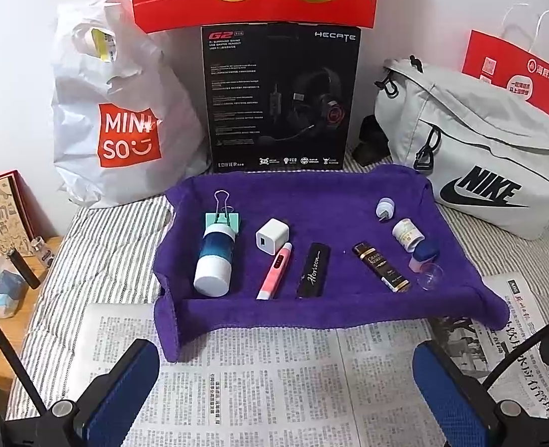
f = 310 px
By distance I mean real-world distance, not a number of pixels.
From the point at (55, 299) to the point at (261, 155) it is 358 millimetres.
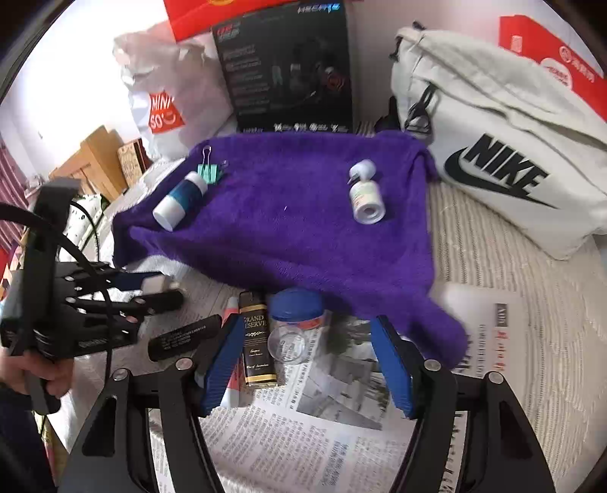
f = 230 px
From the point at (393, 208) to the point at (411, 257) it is 83 millimetres.
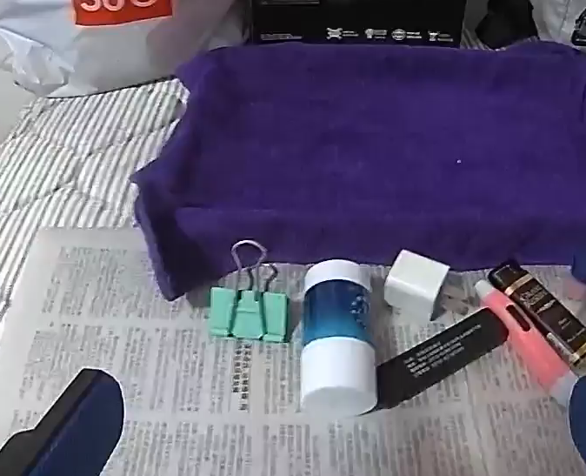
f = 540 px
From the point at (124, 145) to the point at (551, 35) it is 395 millimetres.
